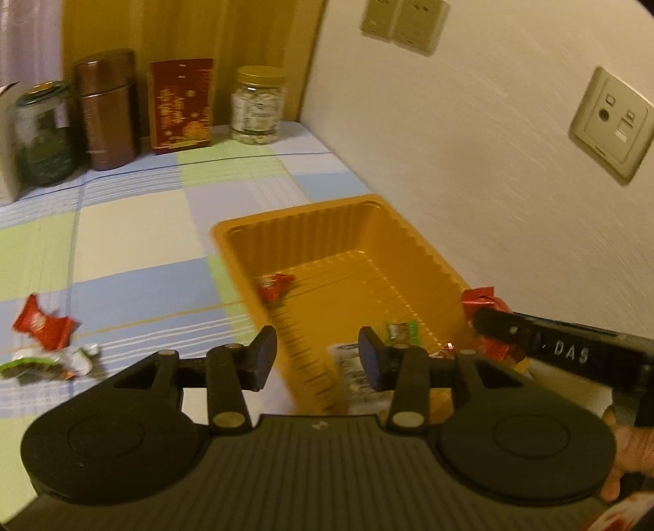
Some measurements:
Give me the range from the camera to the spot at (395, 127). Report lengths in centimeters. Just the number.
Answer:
42.8
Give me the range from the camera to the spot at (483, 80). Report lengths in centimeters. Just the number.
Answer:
27.9
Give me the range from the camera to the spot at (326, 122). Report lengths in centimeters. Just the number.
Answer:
57.8
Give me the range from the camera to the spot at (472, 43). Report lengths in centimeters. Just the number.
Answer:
27.0
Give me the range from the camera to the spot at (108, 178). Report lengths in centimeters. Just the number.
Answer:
39.7
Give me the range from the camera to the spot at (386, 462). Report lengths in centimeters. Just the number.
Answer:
4.7
